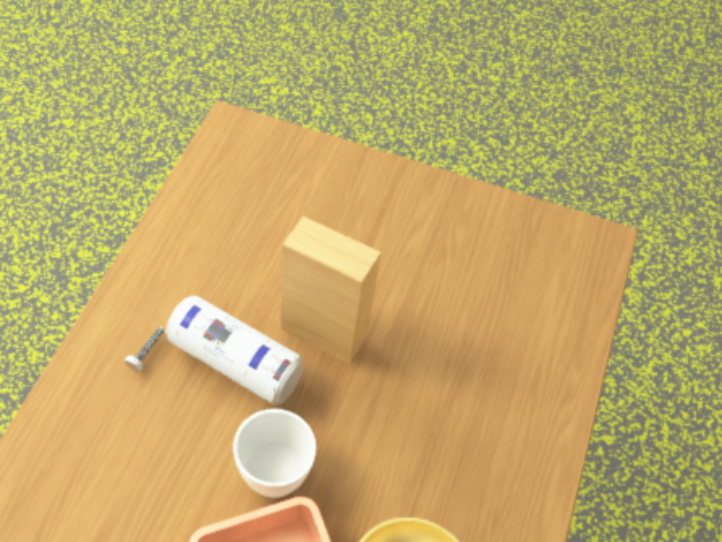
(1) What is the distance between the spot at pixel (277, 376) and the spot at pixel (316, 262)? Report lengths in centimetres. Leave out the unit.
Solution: 11.8
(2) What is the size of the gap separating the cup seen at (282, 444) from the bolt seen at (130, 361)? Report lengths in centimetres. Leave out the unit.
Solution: 13.4
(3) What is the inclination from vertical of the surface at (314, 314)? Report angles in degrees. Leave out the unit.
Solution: 0
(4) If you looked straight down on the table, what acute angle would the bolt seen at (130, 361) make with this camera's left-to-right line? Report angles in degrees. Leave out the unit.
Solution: 62
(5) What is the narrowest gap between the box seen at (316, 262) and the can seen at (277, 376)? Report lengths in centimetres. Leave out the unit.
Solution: 3.1
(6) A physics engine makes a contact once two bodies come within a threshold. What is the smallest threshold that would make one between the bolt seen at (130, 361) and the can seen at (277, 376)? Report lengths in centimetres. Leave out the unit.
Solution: 1.0
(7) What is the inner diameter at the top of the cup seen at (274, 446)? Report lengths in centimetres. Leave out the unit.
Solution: 6.8
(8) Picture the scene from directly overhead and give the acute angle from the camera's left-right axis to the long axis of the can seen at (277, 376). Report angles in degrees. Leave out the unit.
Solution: 30
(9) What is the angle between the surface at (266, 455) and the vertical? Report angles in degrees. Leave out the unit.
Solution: 89
